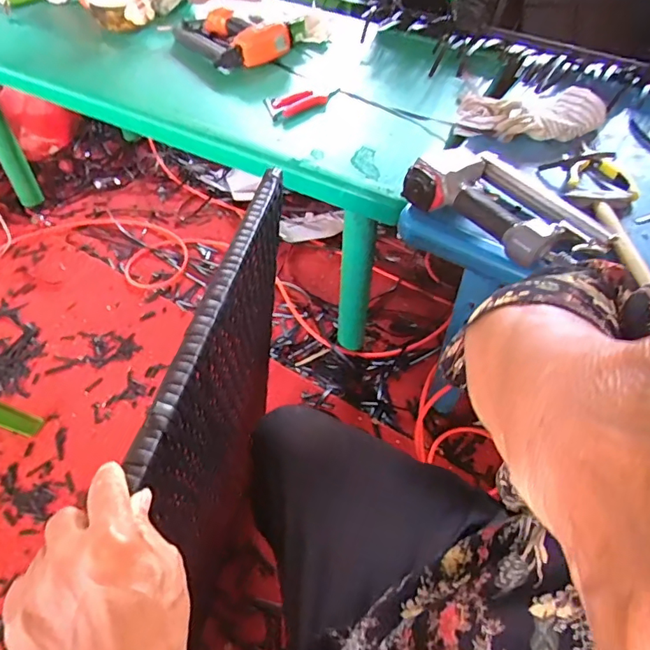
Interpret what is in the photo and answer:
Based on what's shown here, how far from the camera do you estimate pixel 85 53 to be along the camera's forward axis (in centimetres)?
107.7

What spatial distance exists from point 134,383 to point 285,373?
332 mm

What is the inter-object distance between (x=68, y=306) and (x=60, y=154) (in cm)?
77.6

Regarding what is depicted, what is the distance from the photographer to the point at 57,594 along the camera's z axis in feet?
0.773

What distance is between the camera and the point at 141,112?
88.0 cm

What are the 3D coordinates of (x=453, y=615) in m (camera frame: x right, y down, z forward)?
(0.075, 0.170, 0.294)

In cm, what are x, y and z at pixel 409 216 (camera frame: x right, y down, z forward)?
(11.6, -14.9, 69.1)

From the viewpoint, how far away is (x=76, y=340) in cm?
117.2

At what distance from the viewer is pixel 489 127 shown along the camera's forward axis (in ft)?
2.668

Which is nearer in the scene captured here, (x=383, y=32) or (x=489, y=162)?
(x=489, y=162)

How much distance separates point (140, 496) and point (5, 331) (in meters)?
1.082

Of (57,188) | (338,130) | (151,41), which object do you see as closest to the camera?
(338,130)

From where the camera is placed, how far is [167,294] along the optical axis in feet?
4.181

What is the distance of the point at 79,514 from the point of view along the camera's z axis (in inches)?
10.81

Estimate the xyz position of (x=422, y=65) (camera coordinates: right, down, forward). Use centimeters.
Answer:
(20.1, -53.1, 103.1)

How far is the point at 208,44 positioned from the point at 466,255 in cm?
73.2

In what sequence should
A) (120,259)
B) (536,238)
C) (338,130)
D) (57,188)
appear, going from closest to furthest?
(536,238)
(338,130)
(120,259)
(57,188)

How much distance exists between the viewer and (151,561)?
0.250 metres

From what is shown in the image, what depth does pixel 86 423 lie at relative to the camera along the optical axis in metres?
1.033

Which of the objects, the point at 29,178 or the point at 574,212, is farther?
the point at 29,178

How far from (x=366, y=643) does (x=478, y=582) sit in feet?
0.439

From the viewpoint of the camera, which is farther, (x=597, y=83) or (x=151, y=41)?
(x=151, y=41)

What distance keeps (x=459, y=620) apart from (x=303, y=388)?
0.811m
